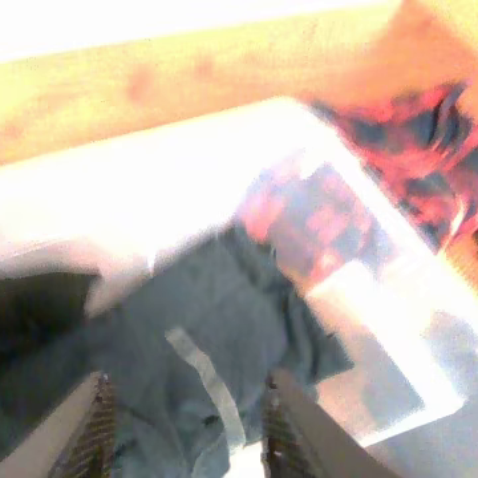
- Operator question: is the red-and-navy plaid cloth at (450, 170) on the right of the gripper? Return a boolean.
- true
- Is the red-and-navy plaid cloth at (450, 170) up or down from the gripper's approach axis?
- You'd move down.
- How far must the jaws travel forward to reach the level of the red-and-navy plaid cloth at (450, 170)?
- 33.0cm ahead.
